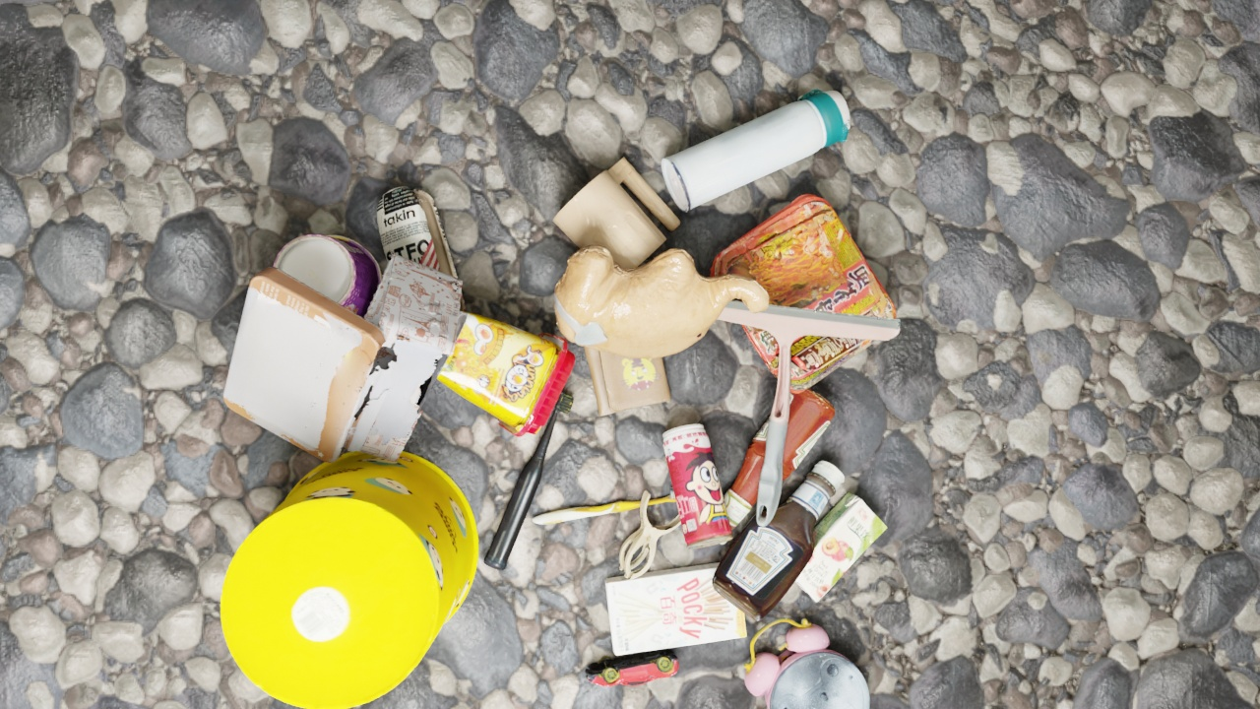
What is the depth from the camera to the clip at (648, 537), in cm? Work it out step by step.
Edge pixels: (666, 496), (632, 579)
Actual size parallel to the image plane: about 10.2 cm
Size in pixels = sqrt((666 - 632)^2 + (579 - 496)^2) = 90 px
Focal length: about 900 px
Depth = focal length * actual size / size in pixels = 900 * 10.2 / 90 = 102.0 cm
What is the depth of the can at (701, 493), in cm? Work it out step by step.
Edge pixels: (679, 425), (711, 545)
Actual size parallel to the image plane: about 14.0 cm
Size in pixels = sqrt((711 - 679)^2 + (545 - 425)^2) = 124 px
Depth = focal length * actual size / size in pixels = 900 * 14.0 / 124 = 101.6 cm
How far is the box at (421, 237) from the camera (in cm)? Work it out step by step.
Edge pixels: (386, 191), (455, 277)
Actual size parallel to the image plane: about 12.4 cm
Size in pixels = sqrt((455 - 386)^2 + (277 - 191)^2) = 110 px
Depth = focal length * actual size / size in pixels = 900 * 12.4 / 110 = 101.5 cm
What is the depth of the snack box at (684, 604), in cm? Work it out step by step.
Edge pixels: (610, 634), (745, 615)
Actual size parallel to the image plane: about 15.7 cm
Size in pixels = sqrt((745 - 610)^2 + (634 - 615)^2) = 136 px
Depth = focal length * actual size / size in pixels = 900 * 15.7 / 136 = 103.9 cm
